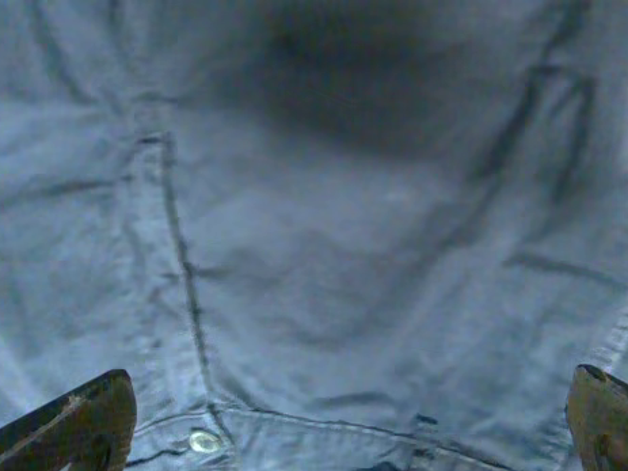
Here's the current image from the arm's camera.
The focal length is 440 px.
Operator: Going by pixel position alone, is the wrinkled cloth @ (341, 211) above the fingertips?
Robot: yes
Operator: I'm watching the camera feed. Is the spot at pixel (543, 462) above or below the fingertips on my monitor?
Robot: below
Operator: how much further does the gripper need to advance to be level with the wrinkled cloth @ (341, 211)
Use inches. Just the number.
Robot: 5.7
